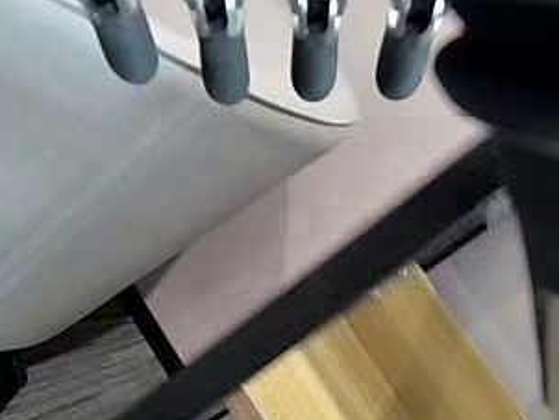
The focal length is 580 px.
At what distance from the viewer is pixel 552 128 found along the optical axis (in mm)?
63

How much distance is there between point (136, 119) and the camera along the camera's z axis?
566 millimetres

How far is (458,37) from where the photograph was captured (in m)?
0.075

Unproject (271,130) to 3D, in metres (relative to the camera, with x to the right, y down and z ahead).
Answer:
(-0.008, -0.079, 0.599)

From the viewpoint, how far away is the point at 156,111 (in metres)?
0.566

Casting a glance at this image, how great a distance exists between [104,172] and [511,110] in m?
0.580

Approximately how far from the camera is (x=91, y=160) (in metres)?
0.596

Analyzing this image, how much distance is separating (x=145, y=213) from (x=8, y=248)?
0.546ft

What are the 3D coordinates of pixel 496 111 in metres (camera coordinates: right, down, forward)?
(0.025, -0.011, 0.068)

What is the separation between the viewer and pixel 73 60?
52.6cm

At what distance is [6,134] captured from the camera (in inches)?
22.31

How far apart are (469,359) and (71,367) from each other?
2.943ft

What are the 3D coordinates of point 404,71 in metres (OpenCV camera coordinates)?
(0.036, -0.039, 0.173)

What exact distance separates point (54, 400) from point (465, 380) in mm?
835

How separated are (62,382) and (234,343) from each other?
959mm

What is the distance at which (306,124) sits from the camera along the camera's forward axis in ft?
1.997

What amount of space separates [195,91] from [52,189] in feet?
0.644

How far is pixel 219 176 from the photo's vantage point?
638 mm
